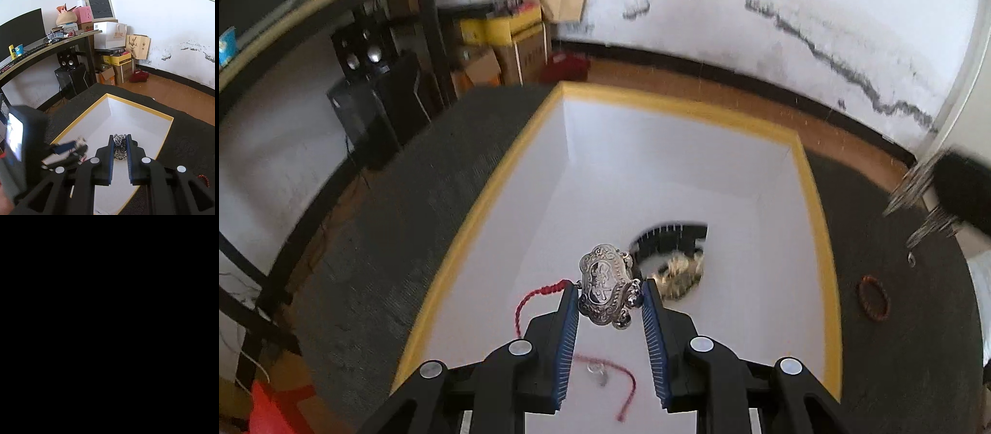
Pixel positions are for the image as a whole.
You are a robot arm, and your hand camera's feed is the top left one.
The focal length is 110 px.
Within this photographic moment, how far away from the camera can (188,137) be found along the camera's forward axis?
12.44 inches

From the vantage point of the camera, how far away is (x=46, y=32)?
0.855 metres

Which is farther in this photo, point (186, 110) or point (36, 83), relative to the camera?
point (36, 83)

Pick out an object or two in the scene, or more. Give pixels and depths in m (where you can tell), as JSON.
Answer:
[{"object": "desk", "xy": [35, 55], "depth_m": 0.547}, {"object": "red bead bracelet", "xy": [205, 179]}]

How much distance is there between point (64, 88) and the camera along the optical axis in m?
1.280

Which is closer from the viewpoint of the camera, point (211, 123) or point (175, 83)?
point (211, 123)

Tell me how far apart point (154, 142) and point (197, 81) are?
134.9 centimetres

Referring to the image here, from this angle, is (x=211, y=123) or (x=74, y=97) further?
(x=211, y=123)

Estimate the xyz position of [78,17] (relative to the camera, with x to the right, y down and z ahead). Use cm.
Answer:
(-36.4, -102.3, 96.5)

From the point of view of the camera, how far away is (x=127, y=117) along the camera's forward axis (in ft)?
1.307

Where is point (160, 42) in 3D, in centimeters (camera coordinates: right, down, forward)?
(66.7, -86.3, 118.2)

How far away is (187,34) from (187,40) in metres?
0.076

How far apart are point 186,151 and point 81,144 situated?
1.057ft

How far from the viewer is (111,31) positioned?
42.57 inches

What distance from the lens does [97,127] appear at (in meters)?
0.417

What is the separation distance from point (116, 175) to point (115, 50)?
1189 millimetres

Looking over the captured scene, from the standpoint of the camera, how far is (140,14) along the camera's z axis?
109.6 cm

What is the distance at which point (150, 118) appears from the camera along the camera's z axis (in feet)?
1.069
